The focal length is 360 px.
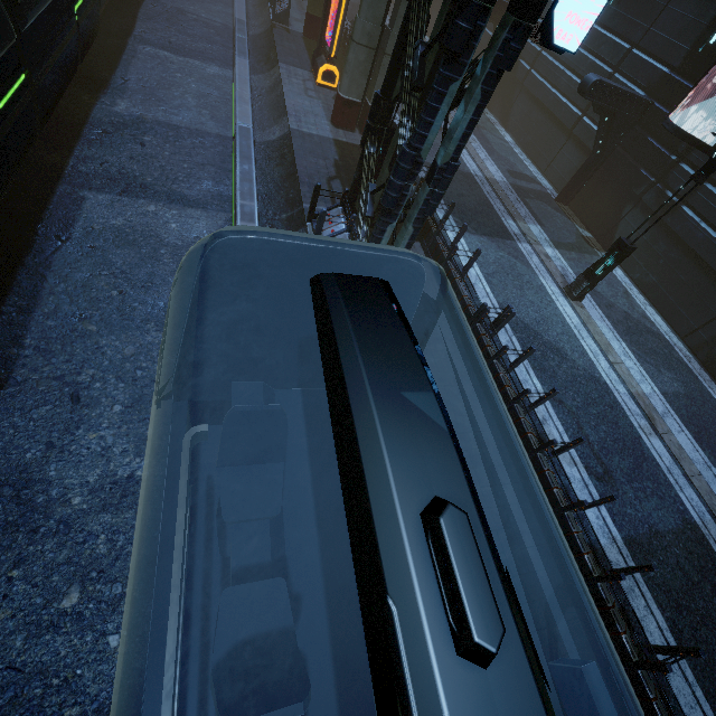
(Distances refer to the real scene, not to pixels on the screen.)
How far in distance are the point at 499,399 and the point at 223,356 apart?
7.02 metres

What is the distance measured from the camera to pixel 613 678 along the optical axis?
6102 millimetres

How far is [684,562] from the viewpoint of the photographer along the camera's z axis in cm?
818

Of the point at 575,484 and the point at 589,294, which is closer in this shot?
the point at 575,484

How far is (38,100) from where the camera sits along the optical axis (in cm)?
931

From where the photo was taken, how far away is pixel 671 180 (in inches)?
573

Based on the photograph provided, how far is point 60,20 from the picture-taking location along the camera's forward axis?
10250 mm

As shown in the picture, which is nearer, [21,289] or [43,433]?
[43,433]

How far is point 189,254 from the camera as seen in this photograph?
405 inches

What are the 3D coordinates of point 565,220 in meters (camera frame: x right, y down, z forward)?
(10.27, -6.78, 17.72)

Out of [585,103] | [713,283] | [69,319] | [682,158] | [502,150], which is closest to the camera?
[69,319]

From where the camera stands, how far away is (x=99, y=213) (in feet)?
33.2

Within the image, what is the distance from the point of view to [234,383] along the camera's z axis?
11.8ft

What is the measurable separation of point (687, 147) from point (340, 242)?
1871cm

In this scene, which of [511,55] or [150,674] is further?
[511,55]

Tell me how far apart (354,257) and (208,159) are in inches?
521

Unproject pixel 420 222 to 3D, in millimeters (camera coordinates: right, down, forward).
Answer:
(1541, -3373, 8883)

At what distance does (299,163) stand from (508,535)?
1308 cm

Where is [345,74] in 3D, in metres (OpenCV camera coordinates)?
(-0.51, -11.22, 14.16)

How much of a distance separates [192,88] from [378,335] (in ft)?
64.5

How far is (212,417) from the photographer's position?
5.27m

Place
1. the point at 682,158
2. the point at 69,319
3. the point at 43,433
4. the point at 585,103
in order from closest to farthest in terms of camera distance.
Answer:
the point at 43,433
the point at 69,319
the point at 682,158
the point at 585,103

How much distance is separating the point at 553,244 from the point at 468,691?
58.4ft
